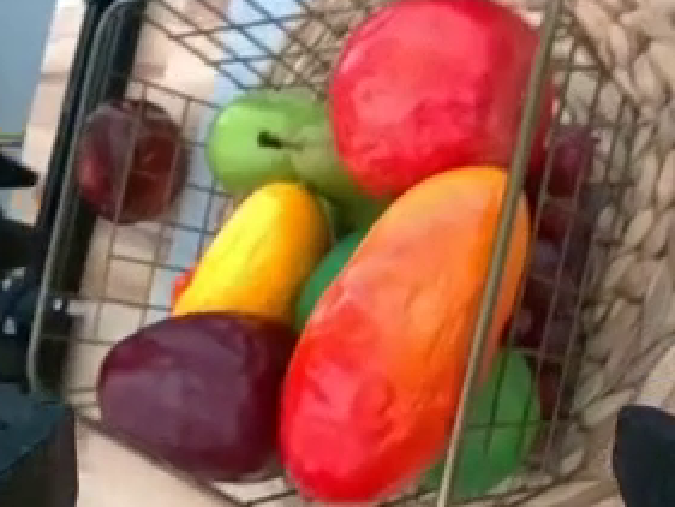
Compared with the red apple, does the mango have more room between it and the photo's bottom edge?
No
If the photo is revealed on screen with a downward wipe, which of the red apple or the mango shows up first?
The red apple
